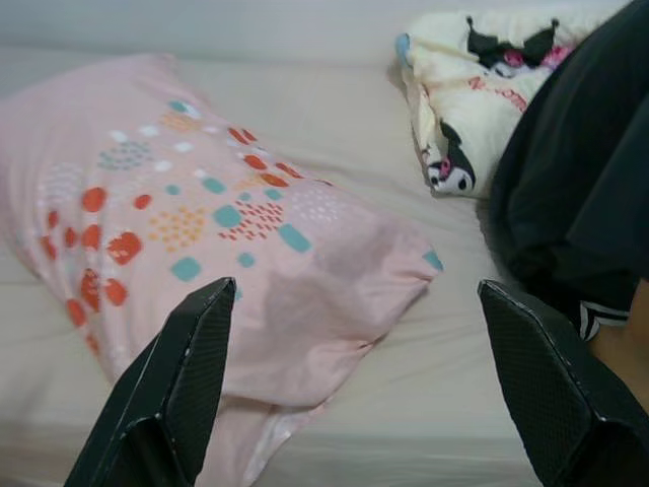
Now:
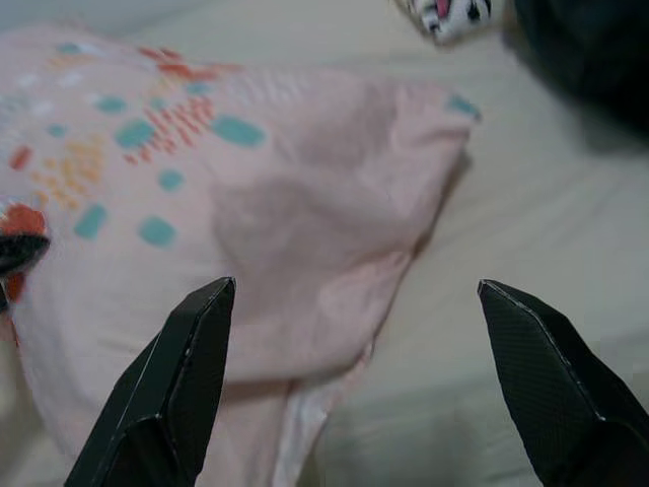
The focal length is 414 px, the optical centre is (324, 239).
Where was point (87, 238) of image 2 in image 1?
[183, 280]
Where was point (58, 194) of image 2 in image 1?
[168, 240]
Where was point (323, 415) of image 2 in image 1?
[288, 434]
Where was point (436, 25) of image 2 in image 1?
[436, 180]
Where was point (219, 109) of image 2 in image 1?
[286, 217]
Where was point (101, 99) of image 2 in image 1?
[206, 177]
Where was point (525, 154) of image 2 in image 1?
[463, 297]
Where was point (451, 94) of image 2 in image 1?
[430, 248]
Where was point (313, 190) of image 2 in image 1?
[328, 290]
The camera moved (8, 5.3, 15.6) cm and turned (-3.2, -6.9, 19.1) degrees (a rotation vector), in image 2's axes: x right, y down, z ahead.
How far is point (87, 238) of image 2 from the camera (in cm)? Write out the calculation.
Same point in image 1: (183, 280)
Lens distortion: small
With the camera's turn undone = (183, 280) rotated by (3.2, 6.9, -19.1) degrees = (253, 290)
Shift in x = 253 - 87 = 166 px
Pixels from centre = 253 - 324 = -71 px
Depth = (focal length * move right - pixels from centre * move ahead) / shift = (414 * 8 - (-71) * 15.6) / 166 = (3312 - (-1107.6)) / 166 = 4419.6 / 166 = 26.6 cm
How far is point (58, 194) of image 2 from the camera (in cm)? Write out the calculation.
Same point in image 1: (168, 240)
Lens distortion: small
With the camera's turn undone = (168, 240) rotated by (3.2, 6.9, -19.1) degrees = (227, 259)
Shift in x = 227 - 58 = 169 px
Pixels from centre = 227 - 324 = -97 px
Depth = (focal length * move right - pixels from centre * move ahead) / shift = (414 * 8 - (-97) * 15.6) / 169 = (3312 - (-1513.2)) / 169 = 4825.2 / 169 = 28.6 cm
